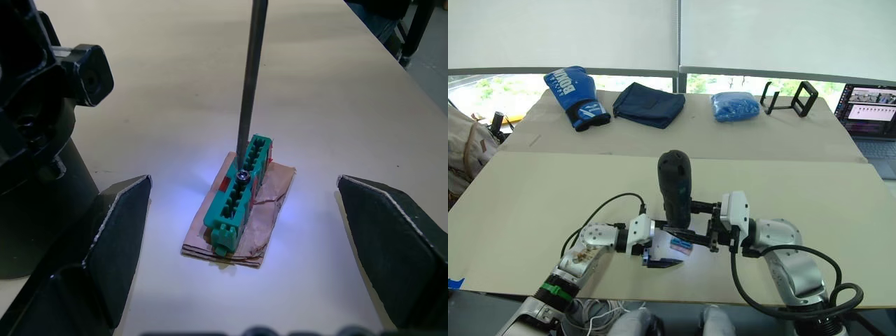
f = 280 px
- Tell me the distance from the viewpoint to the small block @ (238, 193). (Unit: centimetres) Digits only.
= 9.8
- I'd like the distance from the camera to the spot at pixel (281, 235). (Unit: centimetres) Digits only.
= 9.8
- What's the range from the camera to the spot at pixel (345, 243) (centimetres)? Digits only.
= 9.4
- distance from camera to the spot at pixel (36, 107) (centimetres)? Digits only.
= 6.4
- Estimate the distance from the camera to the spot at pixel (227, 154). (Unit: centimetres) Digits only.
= 12.6
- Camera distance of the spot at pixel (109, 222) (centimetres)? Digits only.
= 6.7
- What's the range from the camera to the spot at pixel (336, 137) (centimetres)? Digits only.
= 13.4
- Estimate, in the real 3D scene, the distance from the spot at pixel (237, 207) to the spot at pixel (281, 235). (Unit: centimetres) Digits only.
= 2.0
